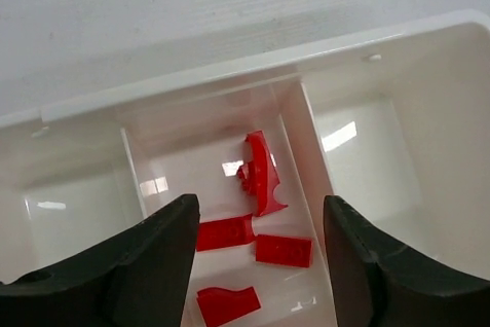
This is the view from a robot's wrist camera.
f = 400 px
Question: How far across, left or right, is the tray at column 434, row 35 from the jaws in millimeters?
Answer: Around 77 millimetres to the right.

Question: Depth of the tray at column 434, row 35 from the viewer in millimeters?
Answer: Close to 186 millimetres.

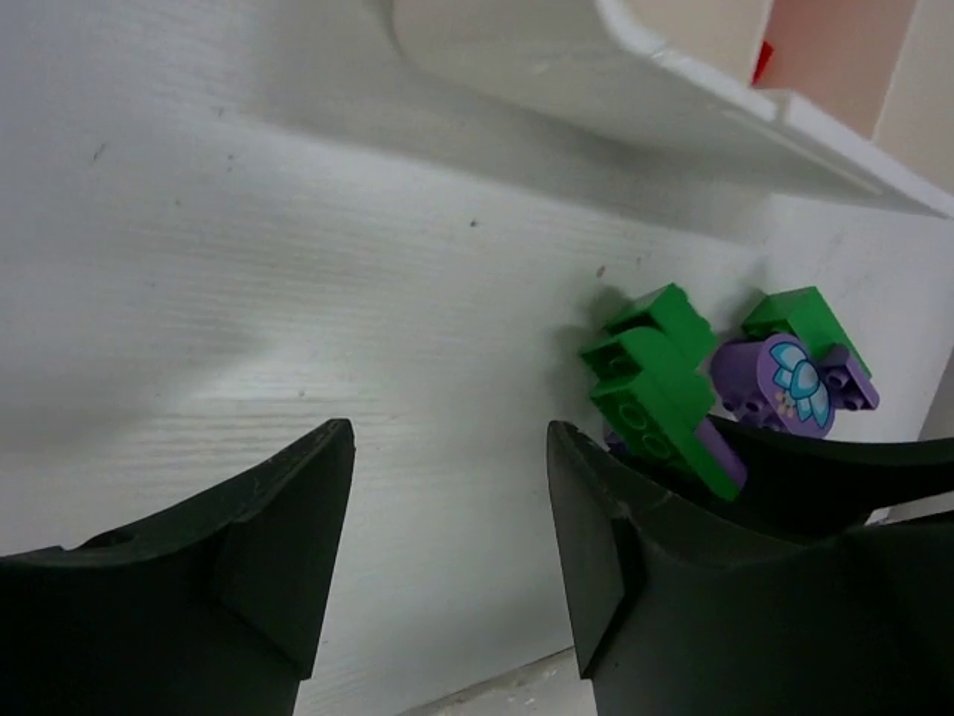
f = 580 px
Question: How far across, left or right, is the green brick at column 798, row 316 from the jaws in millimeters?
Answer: Around 172 millimetres to the right.

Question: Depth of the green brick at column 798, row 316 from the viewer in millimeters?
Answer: Close to 301 millimetres.

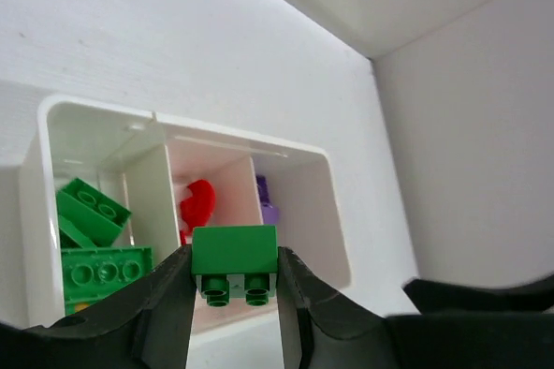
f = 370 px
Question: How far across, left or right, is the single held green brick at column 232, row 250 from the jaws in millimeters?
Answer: Around 3 millimetres to the left.

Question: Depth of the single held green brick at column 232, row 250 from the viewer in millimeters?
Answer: Close to 135 millimetres.

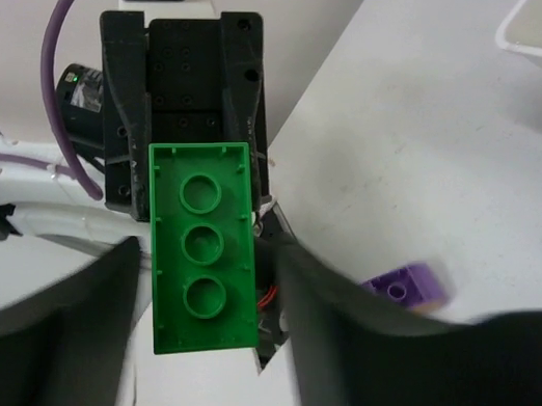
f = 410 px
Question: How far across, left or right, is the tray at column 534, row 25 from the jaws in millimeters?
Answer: Around 191 millimetres to the right.

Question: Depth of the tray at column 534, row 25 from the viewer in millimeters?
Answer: Close to 242 millimetres.

